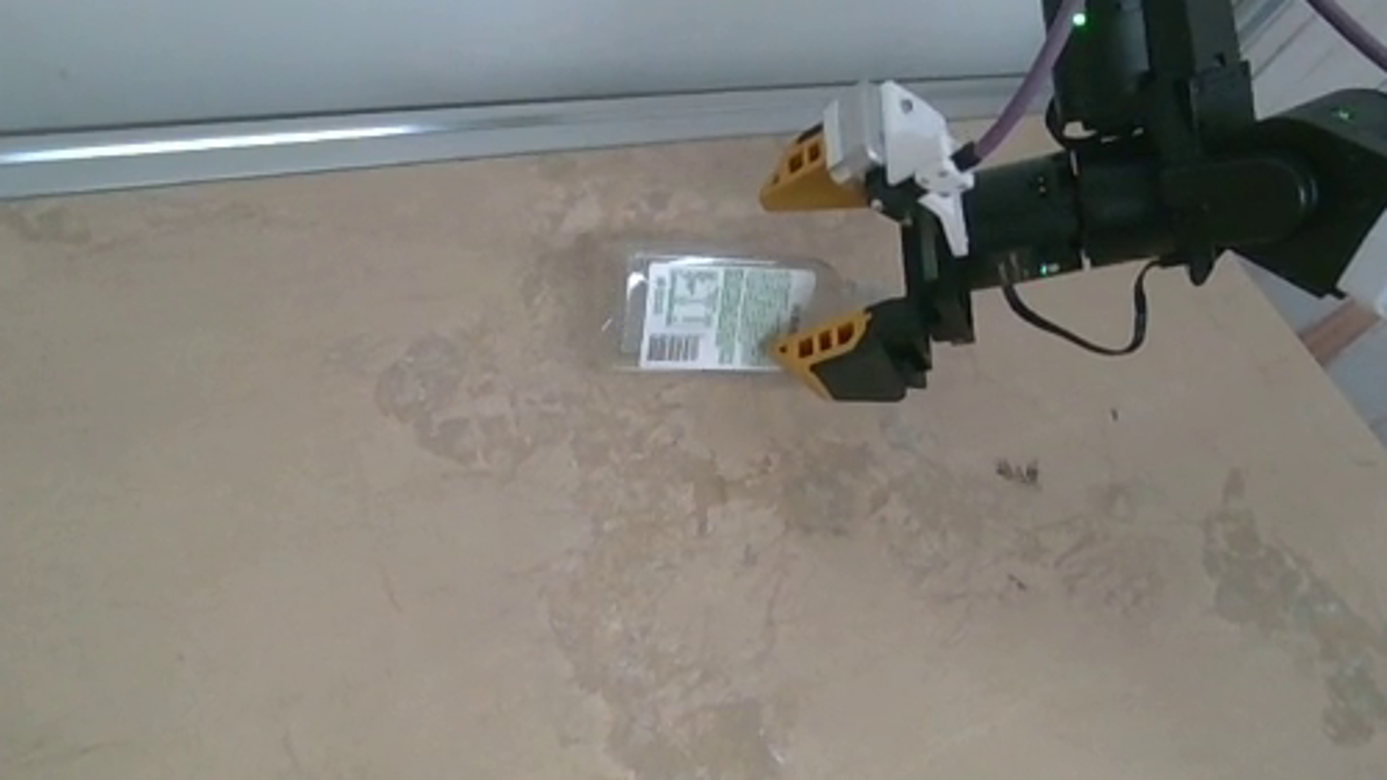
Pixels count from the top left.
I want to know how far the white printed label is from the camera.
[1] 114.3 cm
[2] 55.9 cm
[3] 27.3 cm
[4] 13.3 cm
2

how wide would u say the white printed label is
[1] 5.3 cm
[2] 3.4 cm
1

